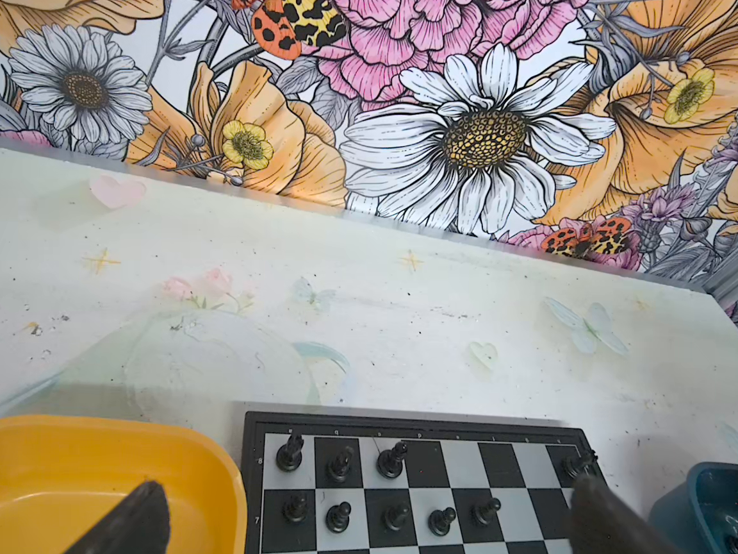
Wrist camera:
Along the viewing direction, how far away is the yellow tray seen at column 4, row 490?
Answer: Close to 25.4 centimeters.
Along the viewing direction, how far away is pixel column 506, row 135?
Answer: Close to 53.6 centimeters.
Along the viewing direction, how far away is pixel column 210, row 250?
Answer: Close to 44.4 centimeters.
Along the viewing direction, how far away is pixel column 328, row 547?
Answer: Close to 28.7 centimeters.
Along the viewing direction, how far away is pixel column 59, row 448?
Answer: Close to 25.0 centimeters.
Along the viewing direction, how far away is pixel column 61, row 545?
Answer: Close to 25.5 centimeters.
